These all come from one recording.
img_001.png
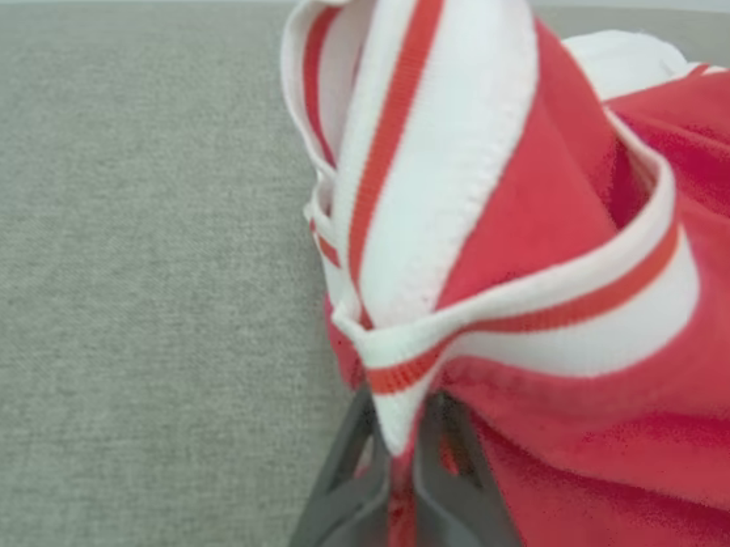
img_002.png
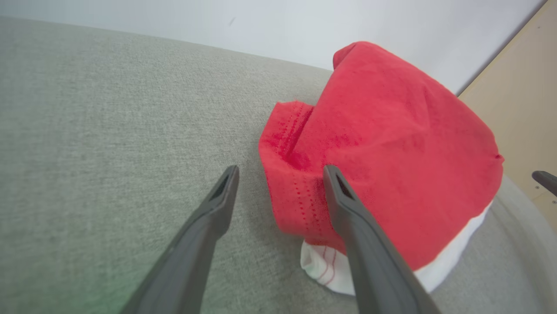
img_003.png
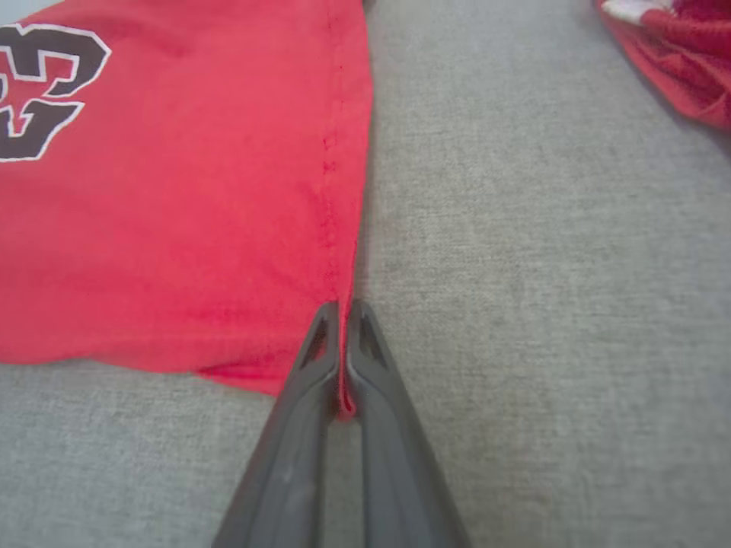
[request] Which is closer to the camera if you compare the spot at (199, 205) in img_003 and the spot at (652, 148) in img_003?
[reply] The spot at (652, 148) in img_003 is closest.
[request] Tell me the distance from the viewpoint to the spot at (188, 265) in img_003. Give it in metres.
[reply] The spot at (188, 265) in img_003 sits about 0.124 m away.
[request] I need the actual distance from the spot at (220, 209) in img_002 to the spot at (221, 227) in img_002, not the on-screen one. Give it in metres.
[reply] Estimated: 0.008 m.
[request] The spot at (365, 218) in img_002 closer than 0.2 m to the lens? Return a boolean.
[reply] True
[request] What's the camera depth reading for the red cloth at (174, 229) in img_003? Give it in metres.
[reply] Looks like 0.133 m.
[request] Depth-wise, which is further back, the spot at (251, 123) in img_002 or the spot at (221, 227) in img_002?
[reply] The spot at (251, 123) in img_002 is further away.
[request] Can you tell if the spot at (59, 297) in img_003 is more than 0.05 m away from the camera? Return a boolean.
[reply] True
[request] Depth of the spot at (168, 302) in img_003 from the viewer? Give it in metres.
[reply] It's roughly 0.118 m from the lens.
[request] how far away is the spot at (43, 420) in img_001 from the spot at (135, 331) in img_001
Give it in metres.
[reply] They're about 0.027 m apart.
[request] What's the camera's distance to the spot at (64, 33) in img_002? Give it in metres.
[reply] 0.167 m.
